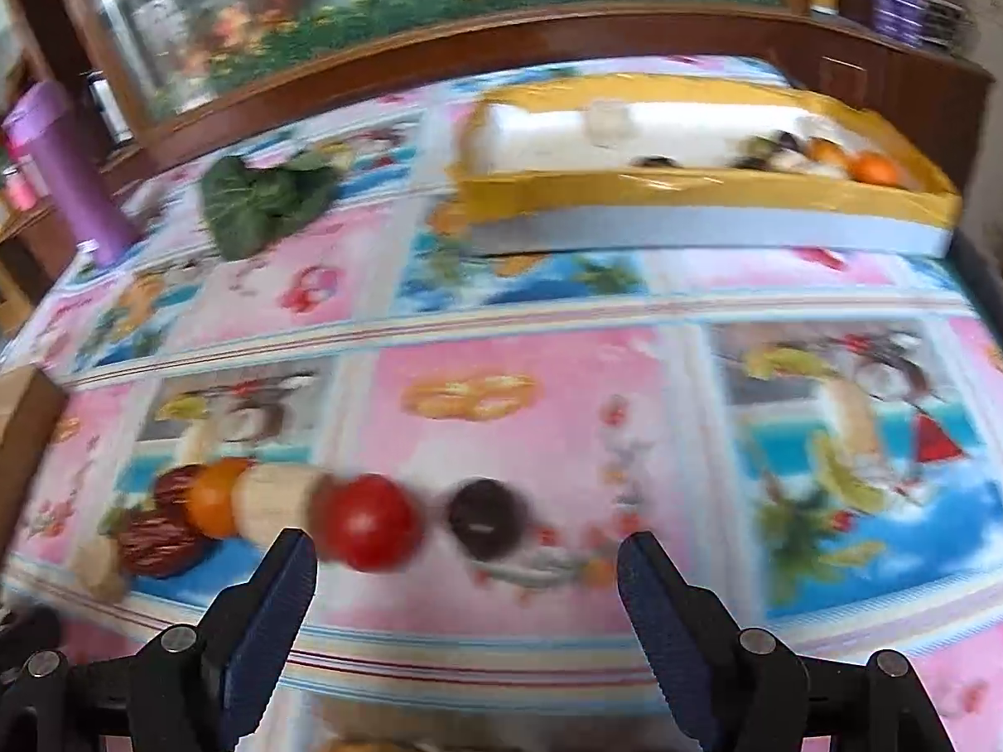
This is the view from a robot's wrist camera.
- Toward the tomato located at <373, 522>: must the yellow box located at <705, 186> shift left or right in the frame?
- left
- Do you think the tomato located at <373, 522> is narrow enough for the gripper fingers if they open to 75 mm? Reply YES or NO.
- YES
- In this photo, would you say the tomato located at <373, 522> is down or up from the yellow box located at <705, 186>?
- down
